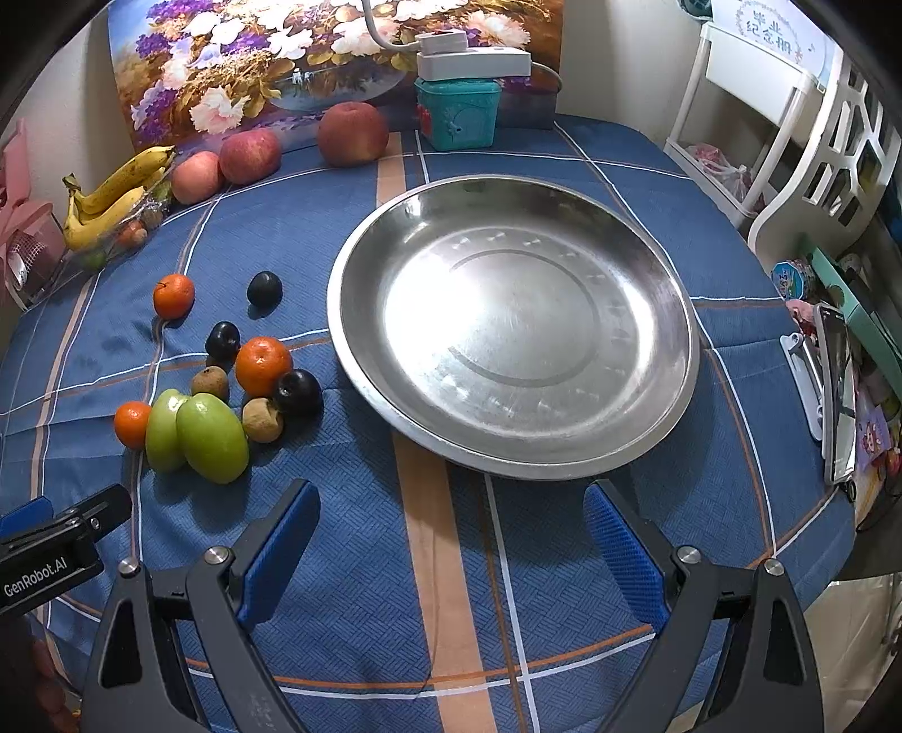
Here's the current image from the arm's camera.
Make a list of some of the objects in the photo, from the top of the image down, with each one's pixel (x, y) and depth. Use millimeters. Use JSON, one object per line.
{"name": "teal plastic container", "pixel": [455, 114], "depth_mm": 281}
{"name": "red apple", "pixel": [350, 133], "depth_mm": 268}
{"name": "red apple", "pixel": [252, 155], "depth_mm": 274}
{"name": "red apple", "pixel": [198, 177], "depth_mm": 272}
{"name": "black plum", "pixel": [265, 290], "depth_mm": 215}
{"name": "round metal tray", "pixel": [518, 327], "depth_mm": 220}
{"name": "black plum", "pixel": [222, 343], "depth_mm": 196}
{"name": "black plum", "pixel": [297, 392], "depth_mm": 172}
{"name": "green fruit", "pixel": [212, 440], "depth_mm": 149}
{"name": "green fruit", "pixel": [164, 453], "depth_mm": 151}

